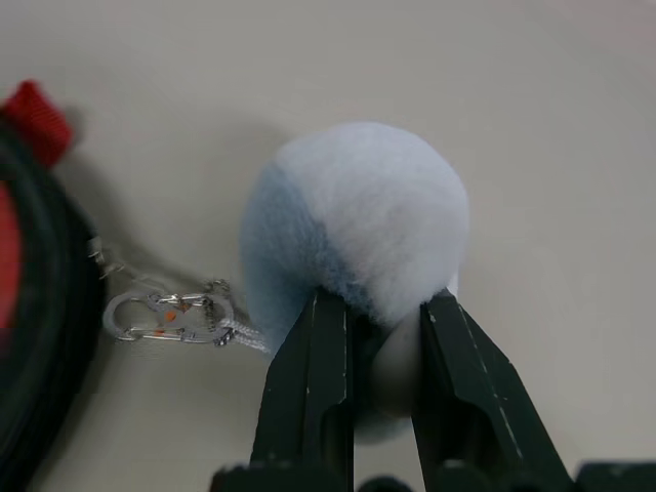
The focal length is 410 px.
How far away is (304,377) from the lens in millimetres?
64

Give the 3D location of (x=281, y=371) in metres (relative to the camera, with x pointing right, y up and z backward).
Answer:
(-0.007, -0.021, -0.066)

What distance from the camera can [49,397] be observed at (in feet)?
0.371

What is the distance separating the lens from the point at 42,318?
0.382 ft

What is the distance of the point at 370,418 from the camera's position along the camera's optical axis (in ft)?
0.254

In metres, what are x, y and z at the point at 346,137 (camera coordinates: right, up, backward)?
(0.005, 0.023, -0.086)

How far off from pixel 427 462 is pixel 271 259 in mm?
50

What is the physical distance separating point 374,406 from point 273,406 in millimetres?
23

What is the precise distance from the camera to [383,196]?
0.252ft

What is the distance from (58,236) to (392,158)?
0.110 metres

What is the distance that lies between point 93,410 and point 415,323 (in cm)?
10.9

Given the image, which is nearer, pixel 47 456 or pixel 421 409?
pixel 421 409

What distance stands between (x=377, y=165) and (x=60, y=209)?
0.111 metres

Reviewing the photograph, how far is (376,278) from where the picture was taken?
0.073 meters

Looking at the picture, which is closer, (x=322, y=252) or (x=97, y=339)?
(x=322, y=252)

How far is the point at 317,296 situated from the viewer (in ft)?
0.245

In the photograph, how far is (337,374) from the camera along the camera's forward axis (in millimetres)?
64

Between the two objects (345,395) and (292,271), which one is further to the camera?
(292,271)

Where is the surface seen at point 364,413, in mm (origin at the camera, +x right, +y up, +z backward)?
(8, -32, -77)

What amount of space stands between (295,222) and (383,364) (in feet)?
0.105

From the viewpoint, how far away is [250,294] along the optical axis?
10.2 cm

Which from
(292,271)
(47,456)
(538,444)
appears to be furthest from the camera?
(47,456)

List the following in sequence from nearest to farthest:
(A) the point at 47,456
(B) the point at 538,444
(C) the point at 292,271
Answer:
(B) the point at 538,444, (C) the point at 292,271, (A) the point at 47,456
